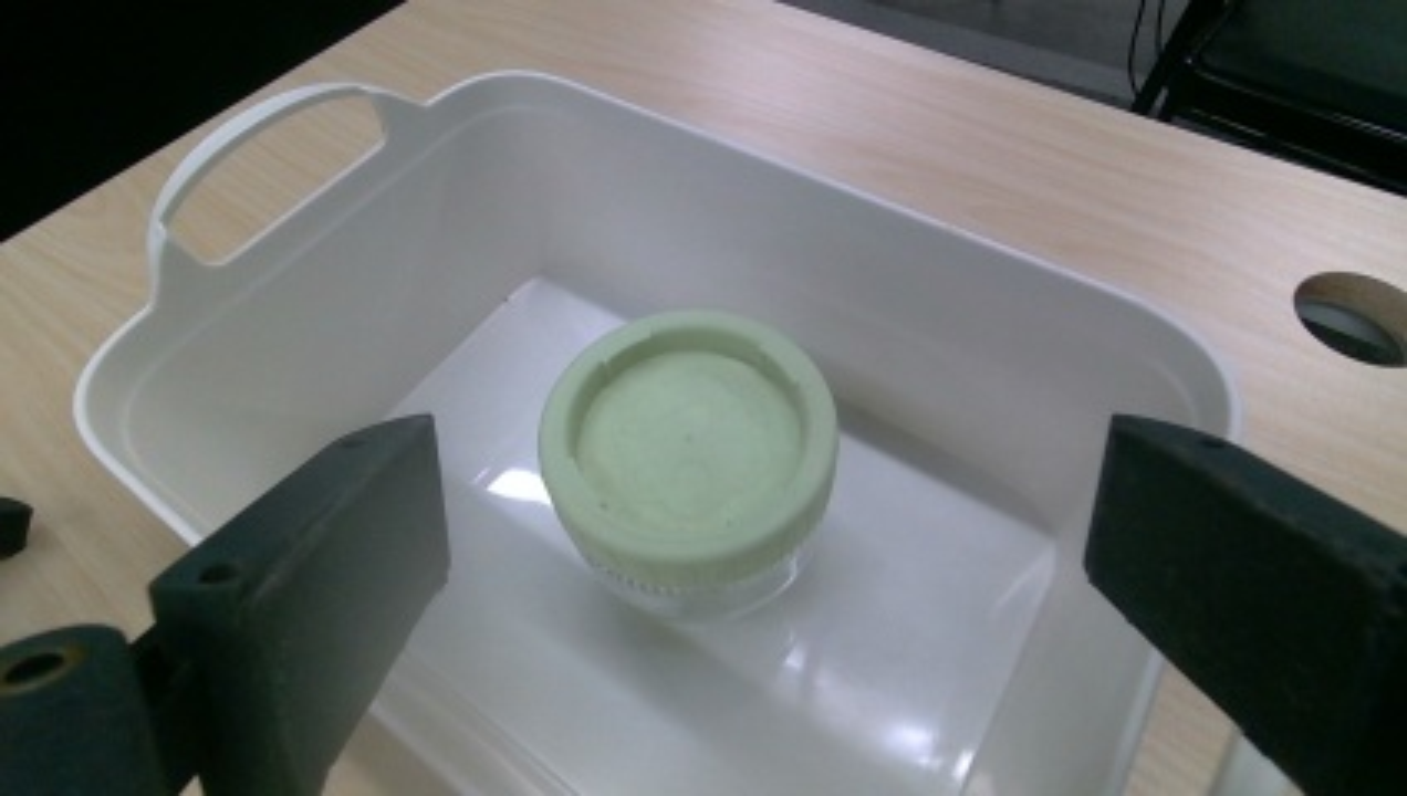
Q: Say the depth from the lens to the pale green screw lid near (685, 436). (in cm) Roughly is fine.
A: 20 cm
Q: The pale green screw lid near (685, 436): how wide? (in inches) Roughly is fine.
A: 3 in
